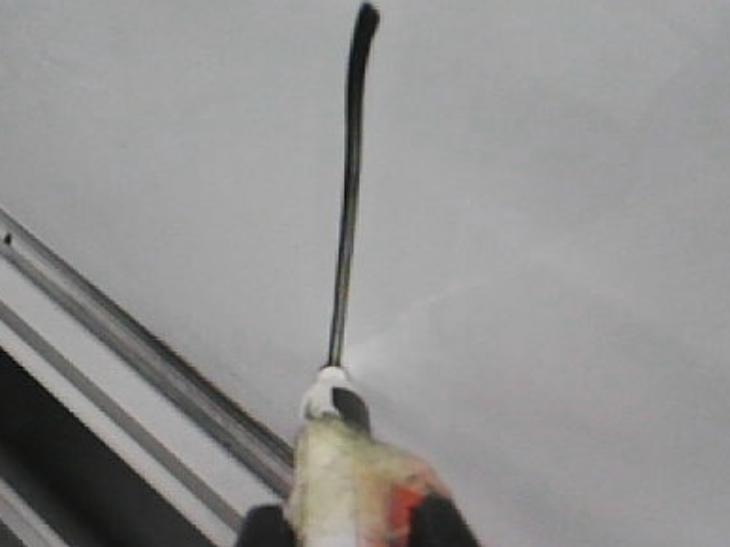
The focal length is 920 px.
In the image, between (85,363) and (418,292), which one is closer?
(418,292)

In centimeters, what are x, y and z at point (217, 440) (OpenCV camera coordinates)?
(-5.0, 5.7, 30.9)

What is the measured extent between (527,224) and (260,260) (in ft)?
0.265

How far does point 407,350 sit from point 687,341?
6.6cm

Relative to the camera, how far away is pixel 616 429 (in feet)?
0.531

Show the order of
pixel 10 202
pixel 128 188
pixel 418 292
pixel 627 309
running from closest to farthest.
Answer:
pixel 627 309 < pixel 418 292 < pixel 128 188 < pixel 10 202

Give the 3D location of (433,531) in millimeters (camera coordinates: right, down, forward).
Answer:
(8, 29, 102)

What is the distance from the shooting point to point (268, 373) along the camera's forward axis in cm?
24.2

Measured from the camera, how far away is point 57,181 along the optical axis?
0.873 feet

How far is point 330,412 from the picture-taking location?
0.171m

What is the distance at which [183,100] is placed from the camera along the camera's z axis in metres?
0.198

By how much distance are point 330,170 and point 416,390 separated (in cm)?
5.3

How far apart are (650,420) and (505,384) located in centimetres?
3.0

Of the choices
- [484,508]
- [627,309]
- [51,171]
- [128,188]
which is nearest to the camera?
[627,309]

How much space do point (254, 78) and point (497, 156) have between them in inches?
2.18

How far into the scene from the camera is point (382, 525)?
0.119 meters

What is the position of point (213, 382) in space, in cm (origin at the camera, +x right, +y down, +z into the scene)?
(-4.5, 3.2, 27.1)

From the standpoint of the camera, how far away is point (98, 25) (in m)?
0.205

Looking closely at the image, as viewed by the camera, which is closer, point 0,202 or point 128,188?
point 128,188

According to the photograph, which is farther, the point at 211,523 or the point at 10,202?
the point at 211,523

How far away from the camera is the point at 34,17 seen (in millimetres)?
222

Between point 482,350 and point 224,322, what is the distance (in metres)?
0.090

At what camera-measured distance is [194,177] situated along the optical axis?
0.697 feet
